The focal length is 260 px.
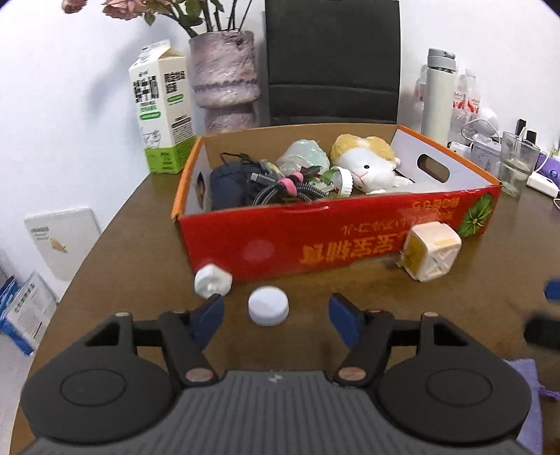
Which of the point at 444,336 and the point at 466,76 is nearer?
the point at 444,336

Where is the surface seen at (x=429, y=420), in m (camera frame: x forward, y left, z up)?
(0.037, -0.032, -0.039)

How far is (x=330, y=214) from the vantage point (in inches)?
7.10

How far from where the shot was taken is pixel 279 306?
0.593 ft

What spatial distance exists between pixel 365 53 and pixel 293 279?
430mm

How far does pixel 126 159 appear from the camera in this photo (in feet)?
1.940

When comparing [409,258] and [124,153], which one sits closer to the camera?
[409,258]

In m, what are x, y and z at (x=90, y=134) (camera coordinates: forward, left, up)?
(0.537, 0.503, 0.268)

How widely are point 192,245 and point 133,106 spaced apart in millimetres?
546

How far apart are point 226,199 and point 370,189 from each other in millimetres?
169

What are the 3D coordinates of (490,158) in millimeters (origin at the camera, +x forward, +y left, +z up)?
(378, -432, 153)

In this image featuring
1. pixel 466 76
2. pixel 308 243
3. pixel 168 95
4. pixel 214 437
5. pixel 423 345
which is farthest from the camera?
pixel 466 76

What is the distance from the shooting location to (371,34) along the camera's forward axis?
1.154ft

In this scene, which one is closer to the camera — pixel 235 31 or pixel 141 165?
pixel 235 31

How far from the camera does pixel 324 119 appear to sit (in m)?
0.458

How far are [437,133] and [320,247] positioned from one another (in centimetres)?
43.3

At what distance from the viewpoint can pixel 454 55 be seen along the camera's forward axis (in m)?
0.331

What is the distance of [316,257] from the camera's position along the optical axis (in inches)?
8.06

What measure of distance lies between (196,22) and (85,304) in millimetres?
459

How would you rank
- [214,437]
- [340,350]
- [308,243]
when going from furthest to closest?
[308,243] → [340,350] → [214,437]

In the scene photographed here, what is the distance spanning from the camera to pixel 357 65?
0.394 meters

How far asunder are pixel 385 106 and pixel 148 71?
16.81 inches

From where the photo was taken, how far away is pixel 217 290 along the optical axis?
0.191 meters
